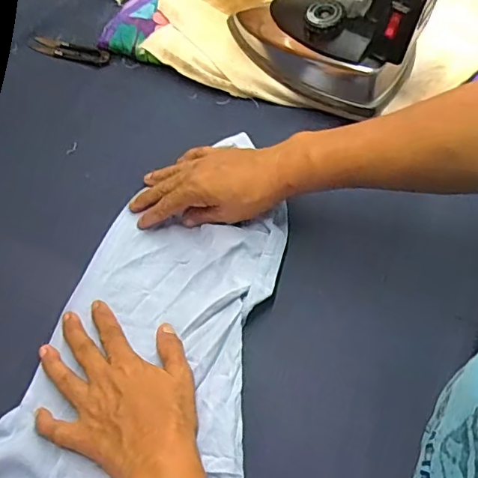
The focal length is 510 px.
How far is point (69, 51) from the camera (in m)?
0.575
